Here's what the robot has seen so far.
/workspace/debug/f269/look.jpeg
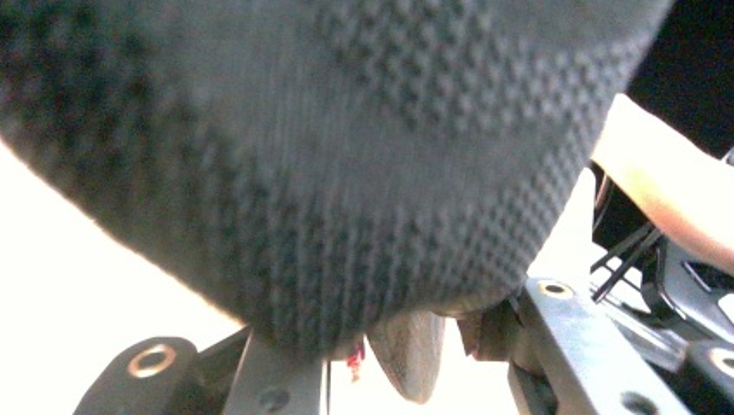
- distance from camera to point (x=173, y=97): 0.041 m
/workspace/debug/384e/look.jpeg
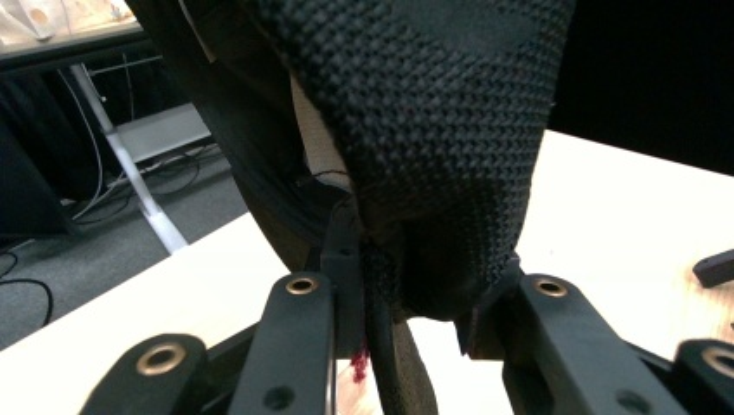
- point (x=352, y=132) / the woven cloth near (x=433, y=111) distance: 0.012 m
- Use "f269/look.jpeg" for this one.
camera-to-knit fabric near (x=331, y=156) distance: 0.049 m
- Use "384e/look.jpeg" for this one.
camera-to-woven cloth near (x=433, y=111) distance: 0.053 m
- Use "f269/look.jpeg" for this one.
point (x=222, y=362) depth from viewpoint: 0.066 m
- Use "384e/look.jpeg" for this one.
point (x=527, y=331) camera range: 0.067 m
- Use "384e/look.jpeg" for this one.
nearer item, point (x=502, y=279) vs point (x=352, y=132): point (x=352, y=132)
